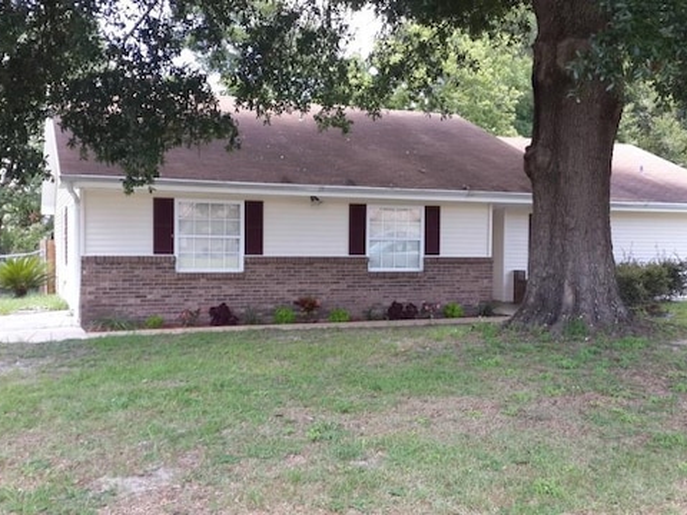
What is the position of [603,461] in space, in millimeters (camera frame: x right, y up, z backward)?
(1784, -1401, -4990)

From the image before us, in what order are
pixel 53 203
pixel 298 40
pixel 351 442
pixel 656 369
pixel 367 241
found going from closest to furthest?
pixel 351 442 → pixel 656 369 → pixel 298 40 → pixel 367 241 → pixel 53 203

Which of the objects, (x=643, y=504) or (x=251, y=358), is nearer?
(x=643, y=504)

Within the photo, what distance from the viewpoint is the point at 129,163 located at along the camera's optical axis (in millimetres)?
8776

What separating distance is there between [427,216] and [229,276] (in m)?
4.01

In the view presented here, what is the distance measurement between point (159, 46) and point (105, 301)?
4.78 m

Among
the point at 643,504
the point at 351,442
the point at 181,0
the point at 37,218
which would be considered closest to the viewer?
the point at 643,504

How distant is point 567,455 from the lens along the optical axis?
510 centimetres

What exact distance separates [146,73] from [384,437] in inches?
223

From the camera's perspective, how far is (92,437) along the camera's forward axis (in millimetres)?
5641

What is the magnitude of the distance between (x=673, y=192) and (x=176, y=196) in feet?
38.0

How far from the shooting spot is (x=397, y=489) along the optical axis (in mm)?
4519

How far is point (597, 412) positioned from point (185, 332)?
6.97m

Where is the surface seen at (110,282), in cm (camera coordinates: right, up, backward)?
(-380, -41, -1216)

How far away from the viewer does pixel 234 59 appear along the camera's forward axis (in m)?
10.5

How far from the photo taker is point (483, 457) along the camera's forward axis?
5076mm

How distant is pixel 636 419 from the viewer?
19.3 ft

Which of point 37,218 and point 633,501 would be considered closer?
point 633,501

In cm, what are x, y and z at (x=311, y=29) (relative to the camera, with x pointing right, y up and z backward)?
(-49, 347, -1119)

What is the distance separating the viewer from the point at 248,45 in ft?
33.6

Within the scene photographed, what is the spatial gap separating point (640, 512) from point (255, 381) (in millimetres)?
4107

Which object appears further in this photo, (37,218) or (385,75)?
(37,218)

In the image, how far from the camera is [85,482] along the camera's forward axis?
4.78 m
